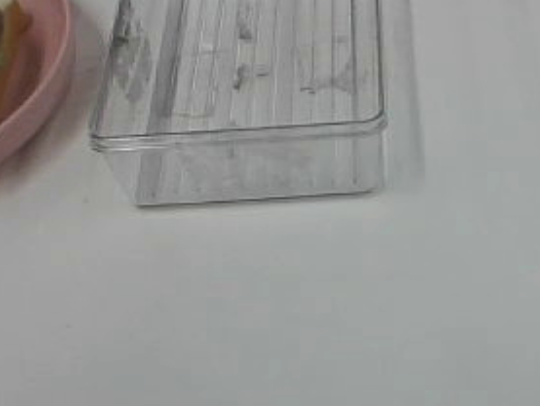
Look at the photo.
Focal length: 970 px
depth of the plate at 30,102 roughly 19.5 inches
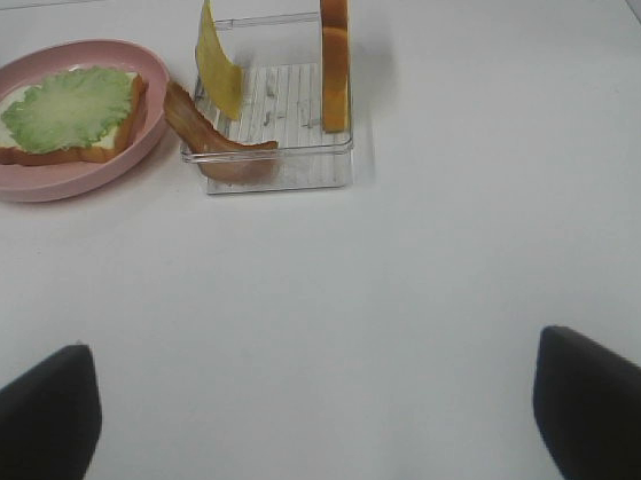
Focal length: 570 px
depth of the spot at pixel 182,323 roughly 15.7 inches
